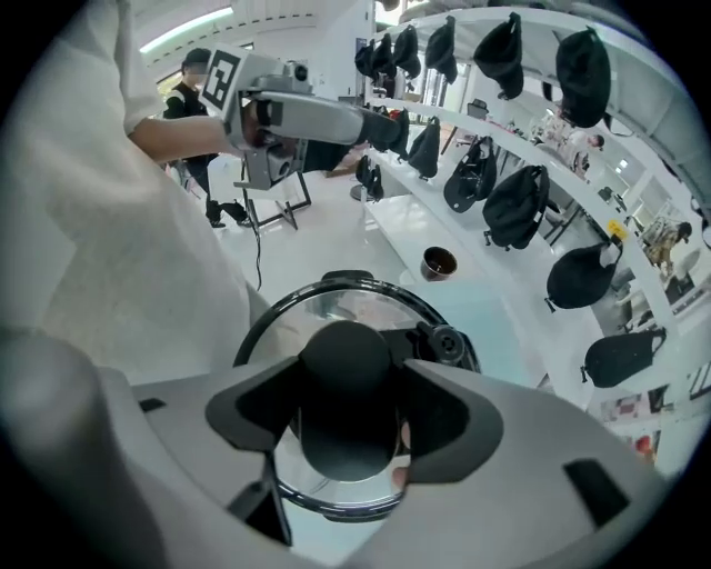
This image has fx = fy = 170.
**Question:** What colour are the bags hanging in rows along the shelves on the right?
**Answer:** Black

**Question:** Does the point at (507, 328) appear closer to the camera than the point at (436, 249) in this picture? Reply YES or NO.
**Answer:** YES

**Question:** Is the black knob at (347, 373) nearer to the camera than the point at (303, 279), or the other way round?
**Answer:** The black knob at (347, 373)

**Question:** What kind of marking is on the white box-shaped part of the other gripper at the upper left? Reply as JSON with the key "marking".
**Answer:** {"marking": "black and white square fiducial marker"}

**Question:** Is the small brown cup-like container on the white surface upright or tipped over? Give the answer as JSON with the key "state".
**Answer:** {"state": "upright"}

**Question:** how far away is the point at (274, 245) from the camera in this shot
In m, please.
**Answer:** About 1.48 m

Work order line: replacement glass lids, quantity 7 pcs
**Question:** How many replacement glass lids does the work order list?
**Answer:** 7 pcs

